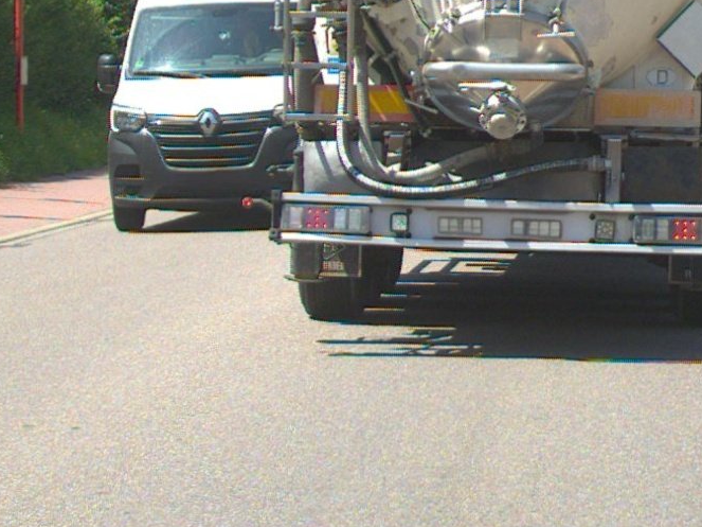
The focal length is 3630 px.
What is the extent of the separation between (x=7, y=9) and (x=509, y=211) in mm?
25161

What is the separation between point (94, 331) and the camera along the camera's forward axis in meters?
20.8

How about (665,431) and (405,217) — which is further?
(405,217)

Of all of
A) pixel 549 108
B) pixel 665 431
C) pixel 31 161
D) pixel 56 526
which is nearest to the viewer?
pixel 56 526

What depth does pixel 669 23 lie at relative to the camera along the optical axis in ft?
60.0

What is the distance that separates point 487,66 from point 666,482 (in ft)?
16.7

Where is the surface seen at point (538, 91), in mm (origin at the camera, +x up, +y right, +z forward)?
(842, 925, 17898)

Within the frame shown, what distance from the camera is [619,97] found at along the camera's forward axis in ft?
59.9

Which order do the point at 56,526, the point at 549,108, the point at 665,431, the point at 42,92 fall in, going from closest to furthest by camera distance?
the point at 56,526
the point at 665,431
the point at 549,108
the point at 42,92

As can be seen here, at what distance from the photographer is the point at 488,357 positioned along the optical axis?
18.8m

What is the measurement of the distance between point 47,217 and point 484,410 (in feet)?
64.3

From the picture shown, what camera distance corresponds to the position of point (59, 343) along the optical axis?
20007 mm

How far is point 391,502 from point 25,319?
9.35m

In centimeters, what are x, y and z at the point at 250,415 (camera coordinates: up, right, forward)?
(-65, -43, 1571)

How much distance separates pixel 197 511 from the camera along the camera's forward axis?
12.4 meters

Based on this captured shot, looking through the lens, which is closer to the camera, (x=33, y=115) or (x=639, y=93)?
(x=639, y=93)

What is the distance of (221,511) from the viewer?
12.4 meters

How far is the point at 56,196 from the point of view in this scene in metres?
38.8

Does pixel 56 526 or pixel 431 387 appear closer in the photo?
pixel 56 526

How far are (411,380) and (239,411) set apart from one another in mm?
1848

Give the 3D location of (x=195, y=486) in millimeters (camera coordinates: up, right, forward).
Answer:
(-790, -558, 13079)

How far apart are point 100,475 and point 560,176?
5471mm

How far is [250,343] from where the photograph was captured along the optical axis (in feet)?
64.2
